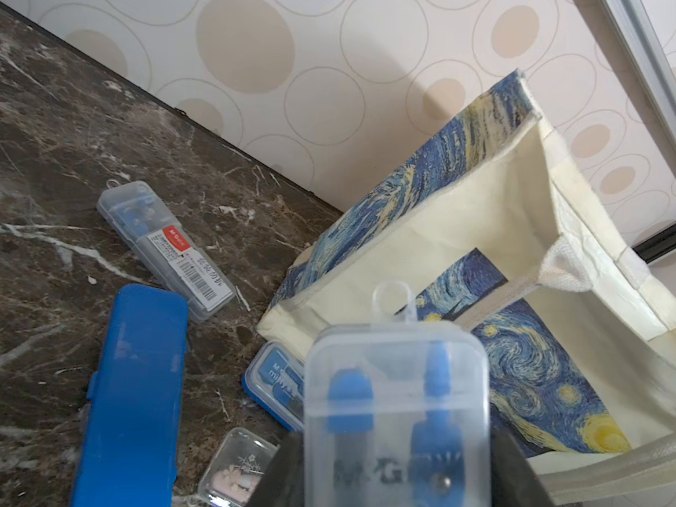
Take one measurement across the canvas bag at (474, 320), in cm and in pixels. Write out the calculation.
Real size ≈ 36.7 cm
Opposite edges: (378, 185), (601, 497)
Size in pixels = √((601 - 378)² + (497 - 185)²) = 384 px
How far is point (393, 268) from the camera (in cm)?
30.3
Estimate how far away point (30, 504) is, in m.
0.207
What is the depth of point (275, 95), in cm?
48.4
